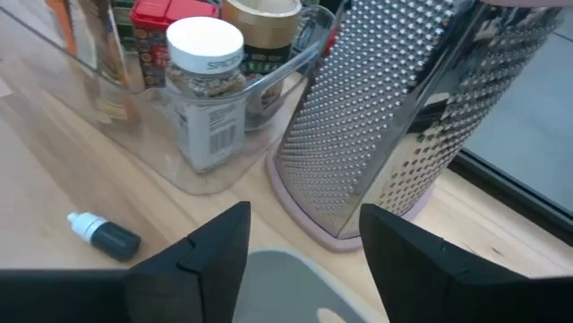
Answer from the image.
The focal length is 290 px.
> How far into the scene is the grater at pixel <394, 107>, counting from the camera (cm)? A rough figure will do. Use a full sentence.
The photo places the grater at pixel <394, 107> at a depth of 14 cm.
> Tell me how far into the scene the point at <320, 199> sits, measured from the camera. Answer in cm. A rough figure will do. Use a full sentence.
The camera sees the point at <320, 199> at a depth of 20 cm.
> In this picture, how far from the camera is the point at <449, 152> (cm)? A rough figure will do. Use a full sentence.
In this image, the depth of the point at <449, 152> is roughly 18 cm.
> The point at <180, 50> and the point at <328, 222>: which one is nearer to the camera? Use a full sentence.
The point at <180, 50> and the point at <328, 222> differ in depth, and the closer of them is the point at <180, 50>.
